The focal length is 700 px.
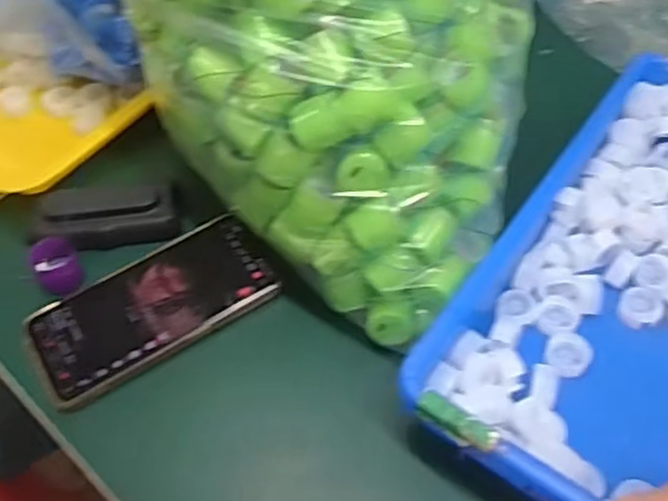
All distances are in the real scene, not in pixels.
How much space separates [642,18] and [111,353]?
55.7 cm

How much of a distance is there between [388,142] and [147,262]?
0.205 m

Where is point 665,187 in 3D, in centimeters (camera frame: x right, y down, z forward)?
(24.8, -4.7, 50.8)

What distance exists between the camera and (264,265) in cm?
49.5

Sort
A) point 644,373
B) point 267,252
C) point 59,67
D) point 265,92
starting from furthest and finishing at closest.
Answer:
point 59,67
point 267,252
point 644,373
point 265,92

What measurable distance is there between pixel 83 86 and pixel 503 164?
1.237 feet

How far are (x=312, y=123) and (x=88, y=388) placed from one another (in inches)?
8.64

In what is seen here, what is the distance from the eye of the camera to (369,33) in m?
0.384

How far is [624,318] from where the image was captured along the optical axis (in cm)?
46.7

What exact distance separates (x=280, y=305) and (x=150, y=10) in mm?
207

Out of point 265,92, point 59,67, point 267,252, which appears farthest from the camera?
point 59,67

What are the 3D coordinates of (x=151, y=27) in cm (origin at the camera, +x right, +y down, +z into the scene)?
(-10.8, -13.2, 41.2)

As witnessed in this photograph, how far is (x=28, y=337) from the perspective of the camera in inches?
18.47

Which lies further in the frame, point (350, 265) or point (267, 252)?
point (267, 252)

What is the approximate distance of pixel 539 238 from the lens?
0.485 m

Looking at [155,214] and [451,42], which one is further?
[155,214]

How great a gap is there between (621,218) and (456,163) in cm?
15.2

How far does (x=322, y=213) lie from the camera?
0.424m

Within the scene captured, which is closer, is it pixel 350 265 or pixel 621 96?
pixel 350 265

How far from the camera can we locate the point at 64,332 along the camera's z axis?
0.470 meters

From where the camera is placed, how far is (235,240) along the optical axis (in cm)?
50.8

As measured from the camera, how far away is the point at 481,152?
1.408 feet

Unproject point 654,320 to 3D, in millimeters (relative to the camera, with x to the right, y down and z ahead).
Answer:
(216, 47, 462)
